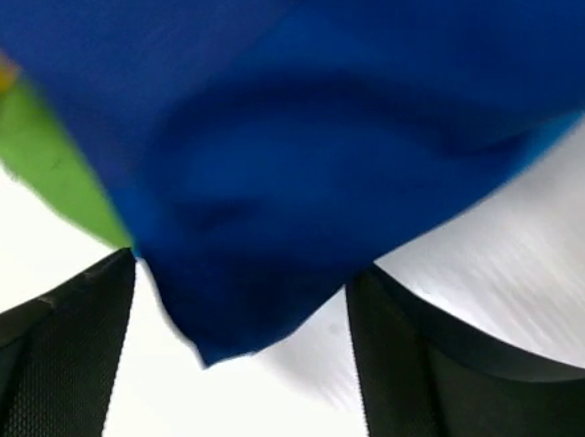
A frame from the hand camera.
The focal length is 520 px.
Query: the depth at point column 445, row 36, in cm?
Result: 11.1
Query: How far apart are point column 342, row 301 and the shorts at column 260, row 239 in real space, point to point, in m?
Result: 0.068
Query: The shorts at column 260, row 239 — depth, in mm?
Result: 134
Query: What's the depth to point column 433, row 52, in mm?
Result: 112
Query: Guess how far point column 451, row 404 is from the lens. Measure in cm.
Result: 6.9
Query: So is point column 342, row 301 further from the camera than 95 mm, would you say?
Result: yes
